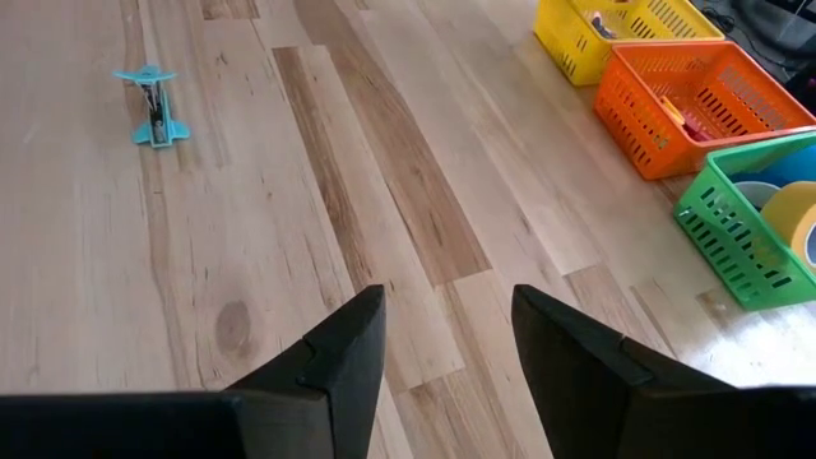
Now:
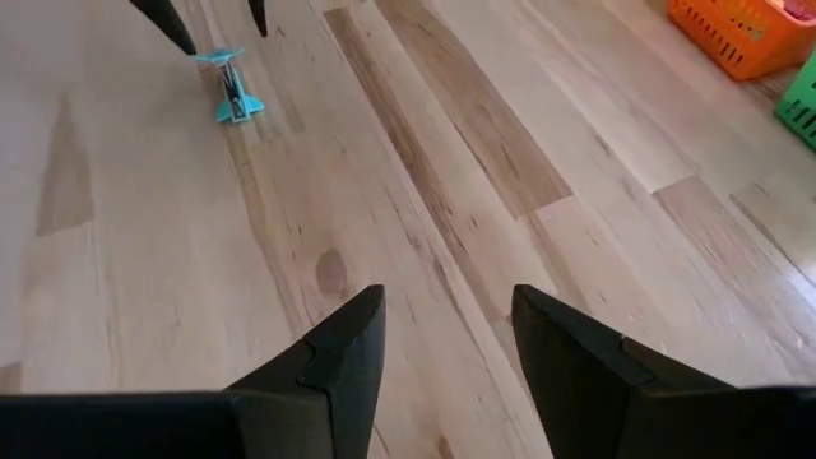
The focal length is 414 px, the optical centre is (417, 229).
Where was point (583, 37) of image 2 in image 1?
[519, 117]
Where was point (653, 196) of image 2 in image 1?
[564, 279]
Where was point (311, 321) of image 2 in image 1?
[201, 379]
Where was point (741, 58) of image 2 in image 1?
[649, 160]
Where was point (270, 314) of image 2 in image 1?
[154, 367]
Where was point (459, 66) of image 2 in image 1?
[400, 126]
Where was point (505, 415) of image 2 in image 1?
out of view
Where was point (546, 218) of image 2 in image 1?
[463, 290]
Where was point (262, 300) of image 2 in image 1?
[147, 349]
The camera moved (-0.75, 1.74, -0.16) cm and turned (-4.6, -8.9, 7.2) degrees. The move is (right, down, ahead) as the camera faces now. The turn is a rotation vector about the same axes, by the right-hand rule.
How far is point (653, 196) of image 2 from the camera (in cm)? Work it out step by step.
Same point in image 1: (564, 279)
Lens distortion: small
With the camera's turn undone = (564, 279) rotated by (4.6, 8.9, -7.2) degrees = (644, 224)
Parallax in y = 224 - 196 = 28 px
Pixels from centre = 224 - 229 = -5 px
Depth = (focal length * move down - pixels from centre * move ahead) / parallax = (414 * 1.74 - (-5) * (-0.16)) / 28 = (720.36 - 0.8) / 28 = 719.56 / 28 = 25.7 cm
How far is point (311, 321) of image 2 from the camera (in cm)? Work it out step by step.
Same point in image 1: (201, 379)
Lens distortion: small
With the camera's turn undone = (201, 379) rotated by (4.6, 8.9, -7.2) degrees = (298, 354)
Parallax in y = 354 - 321 = 33 px
Pixels from centre = 354 - 229 = 125 px
Depth = (focal length * move down - pixels from centre * move ahead) / parallax = (414 * 1.74 - 125 * (-0.16)) / 33 = (720.36 - (-20)) / 33 = 740.36 / 33 = 22.4 cm
